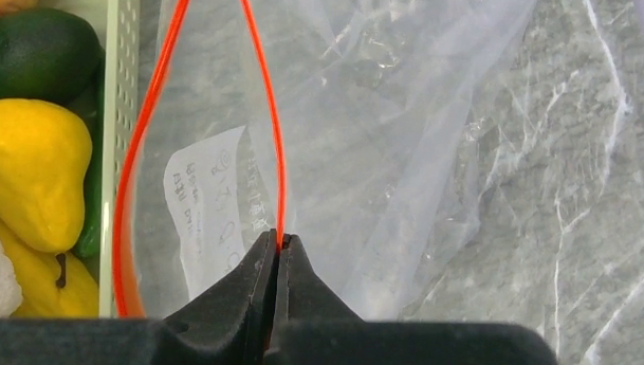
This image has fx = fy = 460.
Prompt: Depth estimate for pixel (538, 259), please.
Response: 13.7 inches.

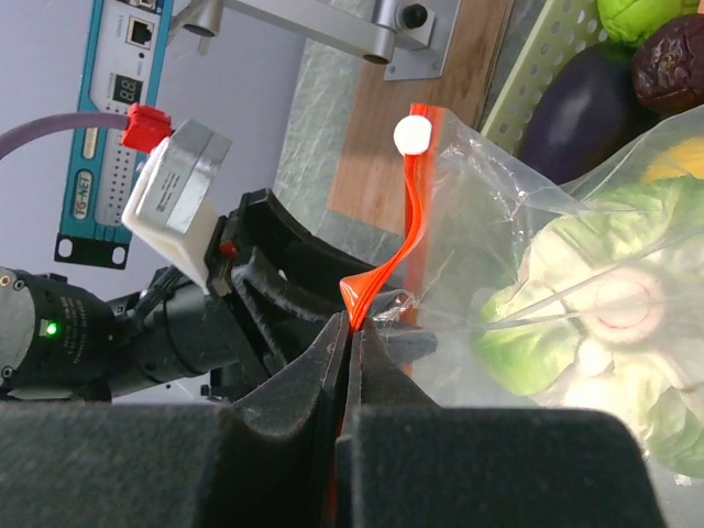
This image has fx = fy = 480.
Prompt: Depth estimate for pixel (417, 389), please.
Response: 3.4 inches.

